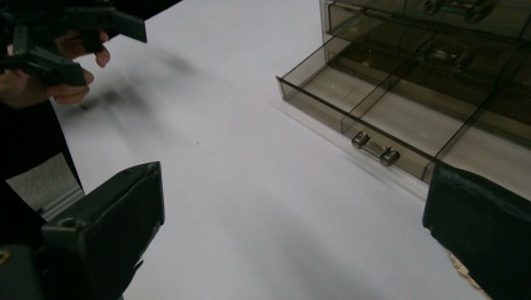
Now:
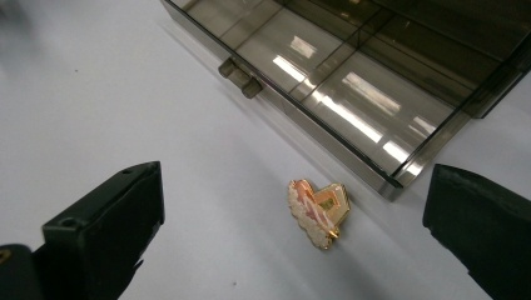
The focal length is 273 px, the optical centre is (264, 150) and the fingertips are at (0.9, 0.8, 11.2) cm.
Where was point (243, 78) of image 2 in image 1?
[379, 148]
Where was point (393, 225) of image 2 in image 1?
out of view
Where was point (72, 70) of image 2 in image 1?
[193, 142]
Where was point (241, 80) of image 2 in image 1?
[378, 150]
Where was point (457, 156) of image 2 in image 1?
out of view
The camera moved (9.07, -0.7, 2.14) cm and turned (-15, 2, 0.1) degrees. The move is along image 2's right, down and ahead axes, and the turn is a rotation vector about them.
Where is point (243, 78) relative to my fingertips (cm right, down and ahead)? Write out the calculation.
Match in image 1: (379, 148)
Lens distortion: small
Corrected for the turn = (379, 148) rotated by (15, -2, -0.1) degrees = (372, 75)
Parallax in x = 372 − 243 = 129 px
Pixels from centre = 372 − 264 = 108 px
Depth = (focal length × move right − pixels from centre × move ahead) ÷ parallax = (273 × 9.07 − 108 × 2.14) ÷ 129 = (2476.11 − 231.12) ÷ 129 = 2244.99 ÷ 129 = 17.4 cm
Right of the camera = (x − centre x) × depth ÷ focal length = (243 − 264) × 17.4 ÷ 273 = -1.3 cm
Down from the camera = (y − centre y) × depth ÷ focal length = (78 − 150) × 17.4 ÷ 273 = -4.6 cm
From the fingertips = (right, down, depth) − fingertips = (-1.3, -4.6, 17.4) − (0.9, 0.8, 11.2) = (-2.2, -5.4, 6.2) cm
Would the fingertips close on that exact spot? no
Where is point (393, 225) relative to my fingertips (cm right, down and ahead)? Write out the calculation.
Match in image 1: out of view, so can't triangulate
Depth ≈ 13.5 cm
Right of the camera = (x − centre x) × depth ÷ focal length = (393 − 264) × 13.5 ÷ 273 = 6.4 cm
Down from the camera = (y − centre y) × depth ÷ focal length = (225 − 150) × 13.5 ÷ 273 = 3.7 cm
From the fingertips = (right, down, depth) − fingertips = (6.4, 3.7, 13.5) − (0.9, 0.8, 11.2) = (5.5, 2.9, 2.3) cm
Would the fingertips close on that exact spot? no
